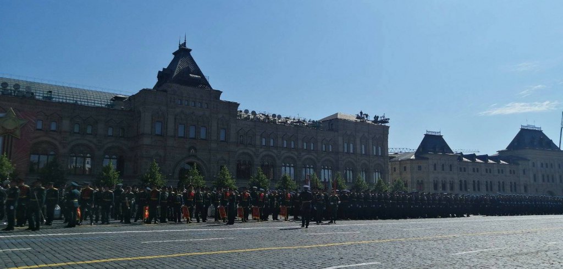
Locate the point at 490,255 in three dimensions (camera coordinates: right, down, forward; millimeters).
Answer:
(5461, 3166, 12180)

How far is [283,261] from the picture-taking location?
10586 mm

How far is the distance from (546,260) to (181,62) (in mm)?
53712

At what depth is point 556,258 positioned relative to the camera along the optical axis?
11.8 meters

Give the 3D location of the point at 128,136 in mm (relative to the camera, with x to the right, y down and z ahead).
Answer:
(-18199, 196, 55312)

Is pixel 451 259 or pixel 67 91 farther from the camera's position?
pixel 67 91

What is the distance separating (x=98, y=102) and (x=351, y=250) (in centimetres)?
5096

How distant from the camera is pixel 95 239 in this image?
1434 cm

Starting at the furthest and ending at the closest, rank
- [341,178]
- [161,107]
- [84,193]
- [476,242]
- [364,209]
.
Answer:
[341,178] > [161,107] > [364,209] > [84,193] > [476,242]

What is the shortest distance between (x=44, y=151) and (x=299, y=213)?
32.5 meters

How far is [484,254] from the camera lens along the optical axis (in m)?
12.3

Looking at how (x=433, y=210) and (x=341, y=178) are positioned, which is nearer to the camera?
(x=433, y=210)

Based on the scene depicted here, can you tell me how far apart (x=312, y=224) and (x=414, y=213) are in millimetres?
12302

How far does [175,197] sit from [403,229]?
11.3 m

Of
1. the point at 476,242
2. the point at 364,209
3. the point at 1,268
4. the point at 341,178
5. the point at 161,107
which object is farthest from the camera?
the point at 341,178

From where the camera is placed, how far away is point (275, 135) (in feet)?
213

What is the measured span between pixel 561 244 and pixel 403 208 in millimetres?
18490

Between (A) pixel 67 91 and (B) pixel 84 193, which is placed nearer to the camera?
(B) pixel 84 193

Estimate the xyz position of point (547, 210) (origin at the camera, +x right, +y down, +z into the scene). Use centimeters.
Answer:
(2679, 765, 4691)

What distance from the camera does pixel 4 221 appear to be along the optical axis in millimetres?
21922

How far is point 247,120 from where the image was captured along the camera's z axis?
62.7m

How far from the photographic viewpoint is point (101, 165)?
52531 mm

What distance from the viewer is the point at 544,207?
153 feet
